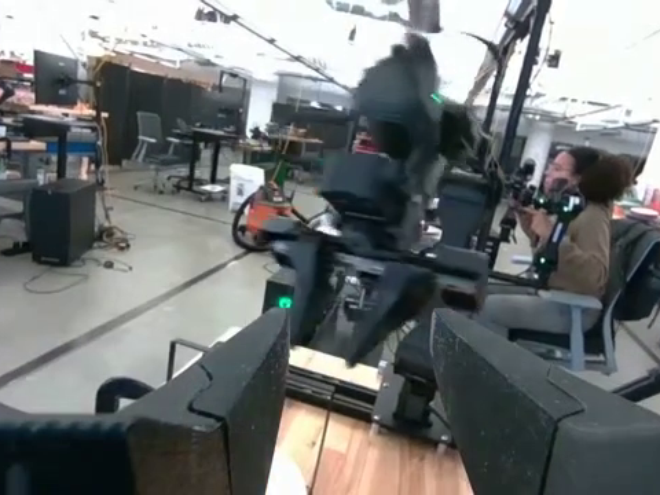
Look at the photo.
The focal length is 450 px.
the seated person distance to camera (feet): 6.2
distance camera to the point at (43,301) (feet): 9.4
